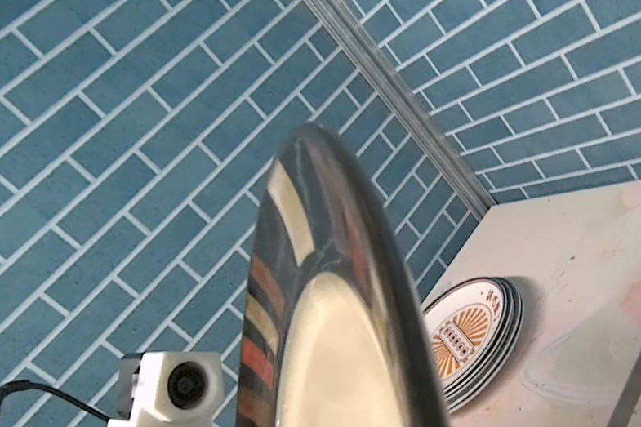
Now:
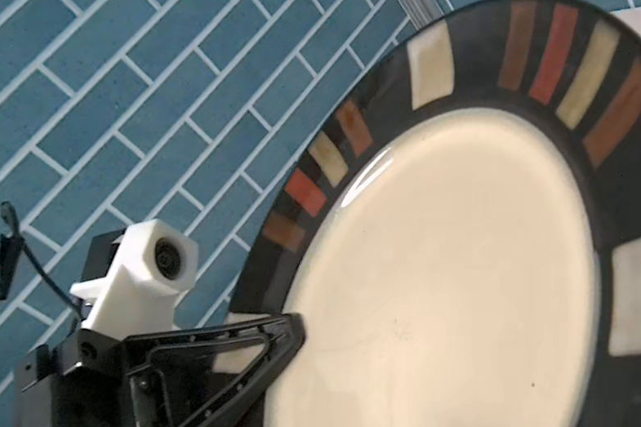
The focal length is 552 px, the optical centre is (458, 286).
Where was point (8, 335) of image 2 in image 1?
out of view
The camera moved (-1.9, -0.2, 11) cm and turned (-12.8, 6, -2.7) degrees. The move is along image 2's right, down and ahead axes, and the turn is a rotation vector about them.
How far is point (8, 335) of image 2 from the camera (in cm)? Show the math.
Same point in image 1: out of view, so can't triangulate
Depth ~ 57.3 cm
